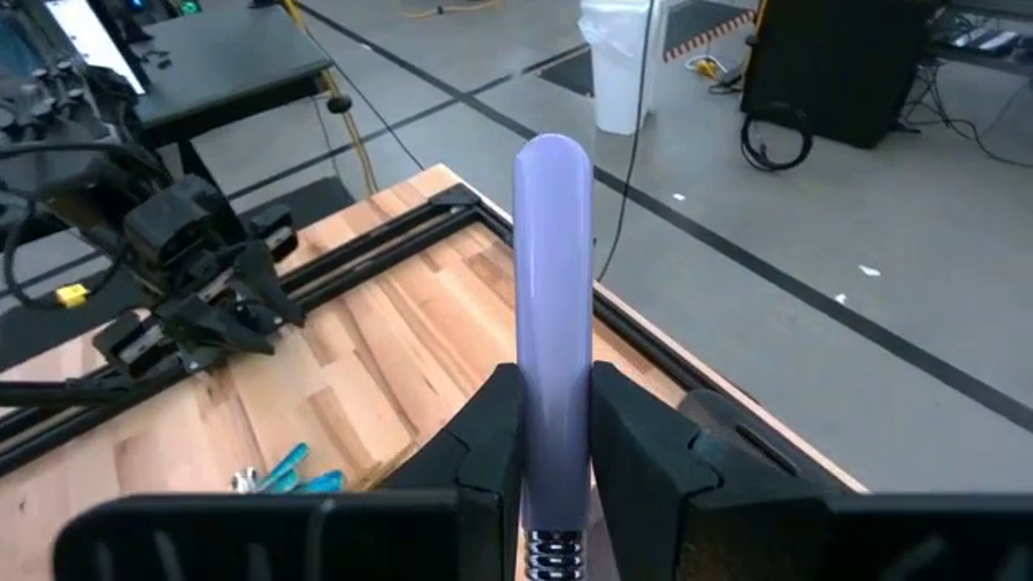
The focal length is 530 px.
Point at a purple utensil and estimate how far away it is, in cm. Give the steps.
Position in the image: (551, 323)
Opposite edges: (517, 357), (591, 357)
Size in pixels = 591 - 517 = 74 px
Real size ≈ 1.4 cm
Distance from the camera = focal length · real size / size in pixels = 530 · 1.4 / 74 = 10.0 cm
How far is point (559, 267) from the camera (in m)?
0.098
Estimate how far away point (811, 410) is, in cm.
139.6
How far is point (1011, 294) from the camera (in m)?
1.573
